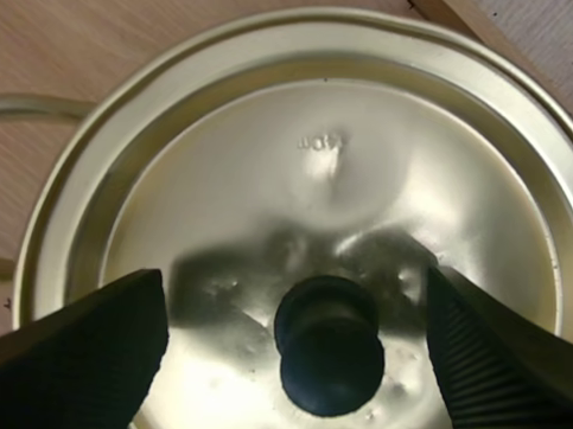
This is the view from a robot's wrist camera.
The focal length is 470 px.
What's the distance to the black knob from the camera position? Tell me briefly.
From the viewpoint of this photo, the black knob is 9.8 centimeters away.

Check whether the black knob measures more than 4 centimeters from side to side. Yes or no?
No.

